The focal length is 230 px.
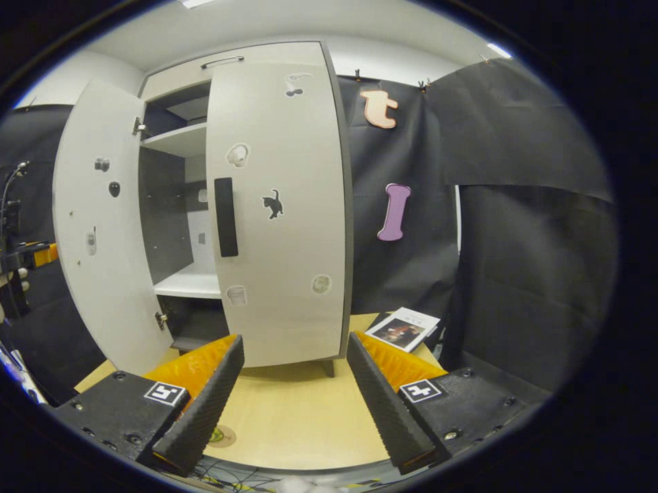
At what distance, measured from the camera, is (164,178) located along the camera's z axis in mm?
481

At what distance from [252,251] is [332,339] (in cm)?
30.2

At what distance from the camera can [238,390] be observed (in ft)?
1.623

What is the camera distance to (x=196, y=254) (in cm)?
67.5

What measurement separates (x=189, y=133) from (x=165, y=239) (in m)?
0.348

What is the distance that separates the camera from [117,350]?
0.239 m

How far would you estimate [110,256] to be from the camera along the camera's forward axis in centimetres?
27.4

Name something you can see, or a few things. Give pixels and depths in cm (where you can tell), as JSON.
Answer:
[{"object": "grey cabinet", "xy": [274, 103], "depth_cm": 32.1}, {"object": "round coaster", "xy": [224, 436]}, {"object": "booklet", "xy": [405, 329], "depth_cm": 65.0}]

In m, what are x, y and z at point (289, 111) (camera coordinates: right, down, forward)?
(-0.059, -0.287, 0.334)

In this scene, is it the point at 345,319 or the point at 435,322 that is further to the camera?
the point at 435,322

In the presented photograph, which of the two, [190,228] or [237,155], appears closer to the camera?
[237,155]

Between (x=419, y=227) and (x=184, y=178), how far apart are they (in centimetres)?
103.4

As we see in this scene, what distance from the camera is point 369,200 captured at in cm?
98.6

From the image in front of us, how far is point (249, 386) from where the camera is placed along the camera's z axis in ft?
1.708

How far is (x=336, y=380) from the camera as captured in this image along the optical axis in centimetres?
56.3

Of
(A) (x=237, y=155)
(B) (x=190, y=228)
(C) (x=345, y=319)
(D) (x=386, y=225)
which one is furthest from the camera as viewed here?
(D) (x=386, y=225)

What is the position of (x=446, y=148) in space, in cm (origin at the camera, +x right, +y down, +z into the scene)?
(59.6, -52.7, 85.6)

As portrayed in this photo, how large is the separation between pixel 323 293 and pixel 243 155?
13.41 inches
